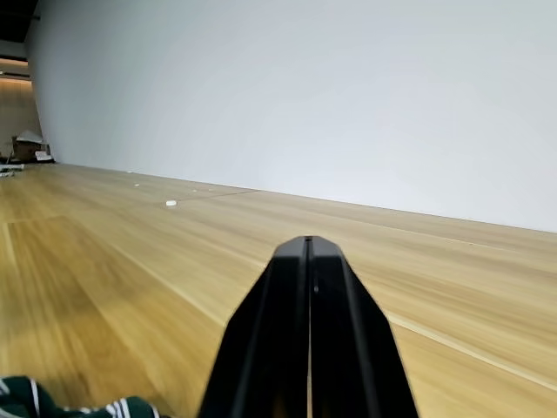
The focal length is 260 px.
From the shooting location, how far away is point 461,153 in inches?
21.61

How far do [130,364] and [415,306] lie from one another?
0.291 m

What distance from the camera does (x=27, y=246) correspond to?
458 mm

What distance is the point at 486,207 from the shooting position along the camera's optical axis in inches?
21.72

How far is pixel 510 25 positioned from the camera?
0.446 m

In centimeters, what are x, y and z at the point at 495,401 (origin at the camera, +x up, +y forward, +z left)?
(-13.0, 19.0, -15.5)

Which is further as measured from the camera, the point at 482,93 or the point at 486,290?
the point at 482,93

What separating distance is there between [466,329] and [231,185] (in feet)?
2.762

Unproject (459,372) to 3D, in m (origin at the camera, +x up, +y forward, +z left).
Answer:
(-0.123, 0.217, -0.144)

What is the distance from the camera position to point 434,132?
0.568m

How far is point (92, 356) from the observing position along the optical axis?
0.747 feet

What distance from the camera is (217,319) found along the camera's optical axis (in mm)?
276

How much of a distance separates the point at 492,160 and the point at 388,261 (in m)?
0.324

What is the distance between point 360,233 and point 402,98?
0.322 meters

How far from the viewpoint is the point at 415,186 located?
623 mm

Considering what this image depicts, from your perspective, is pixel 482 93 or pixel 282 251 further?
pixel 482 93

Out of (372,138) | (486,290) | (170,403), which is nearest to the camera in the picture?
(170,403)

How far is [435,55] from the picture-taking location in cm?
52.9

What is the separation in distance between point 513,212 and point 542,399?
1.513 feet

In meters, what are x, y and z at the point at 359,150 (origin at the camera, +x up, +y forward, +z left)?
(0.188, 0.678, -0.191)

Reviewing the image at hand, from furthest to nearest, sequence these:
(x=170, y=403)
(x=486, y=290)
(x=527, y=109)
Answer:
1. (x=527, y=109)
2. (x=486, y=290)
3. (x=170, y=403)

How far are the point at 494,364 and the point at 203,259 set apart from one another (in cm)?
36.6

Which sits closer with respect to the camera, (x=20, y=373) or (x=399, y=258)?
(x=20, y=373)
